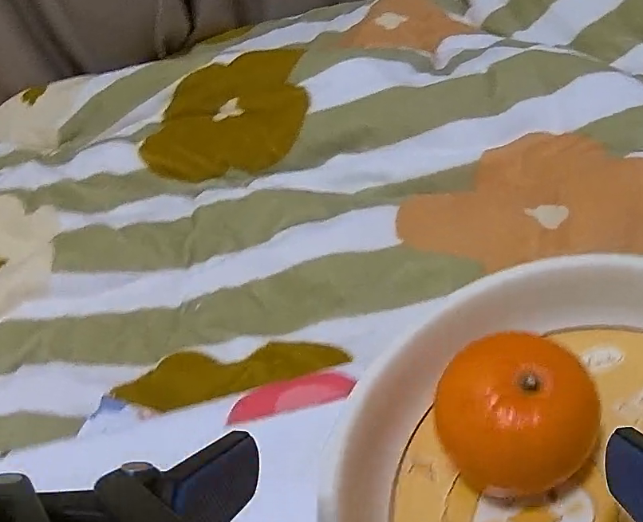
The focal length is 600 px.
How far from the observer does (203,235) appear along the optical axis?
676 mm

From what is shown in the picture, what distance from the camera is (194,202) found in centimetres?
72.5

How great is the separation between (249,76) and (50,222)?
341 mm

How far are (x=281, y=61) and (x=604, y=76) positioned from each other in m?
0.433

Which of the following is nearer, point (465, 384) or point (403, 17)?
point (465, 384)

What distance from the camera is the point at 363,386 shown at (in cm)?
21.3

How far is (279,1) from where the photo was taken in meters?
1.123

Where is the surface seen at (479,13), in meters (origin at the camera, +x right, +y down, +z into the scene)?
(0.255, -0.431, 0.935)

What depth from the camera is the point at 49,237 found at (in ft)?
2.386

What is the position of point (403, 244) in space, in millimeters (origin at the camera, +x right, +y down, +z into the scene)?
(77, -16, 563)

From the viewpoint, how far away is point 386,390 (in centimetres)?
21.7

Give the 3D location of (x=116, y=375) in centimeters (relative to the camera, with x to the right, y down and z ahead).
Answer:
(-21.3, 11.2, 57.7)

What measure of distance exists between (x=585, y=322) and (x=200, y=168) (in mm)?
615

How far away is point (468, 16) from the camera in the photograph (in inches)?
37.63

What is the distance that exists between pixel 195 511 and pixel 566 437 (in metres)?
0.124

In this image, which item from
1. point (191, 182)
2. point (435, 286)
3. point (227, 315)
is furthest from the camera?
point (191, 182)

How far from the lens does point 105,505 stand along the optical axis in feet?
0.294

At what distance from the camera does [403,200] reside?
614mm

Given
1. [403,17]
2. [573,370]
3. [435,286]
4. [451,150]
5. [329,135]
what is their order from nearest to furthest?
[573,370]
[435,286]
[451,150]
[329,135]
[403,17]

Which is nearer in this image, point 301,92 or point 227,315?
point 227,315

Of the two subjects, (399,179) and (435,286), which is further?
(399,179)

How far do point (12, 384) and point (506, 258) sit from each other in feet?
1.786

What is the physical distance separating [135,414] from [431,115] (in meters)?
0.453
